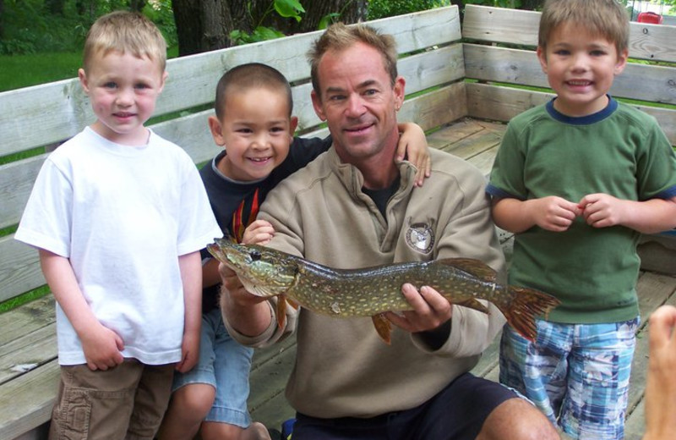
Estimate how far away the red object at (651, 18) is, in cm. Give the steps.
Endpoints: (637, 16), (662, 18)
Actual span ~ 31.1 cm
Span in the image = sqrt((662 - 637)**2 + (18 - 16)**2) = 25 px
Focal length ~ 830 px
Depth = focal length * actual span / span in the image = 830 * 31.1 / 25 = 1032.5 cm
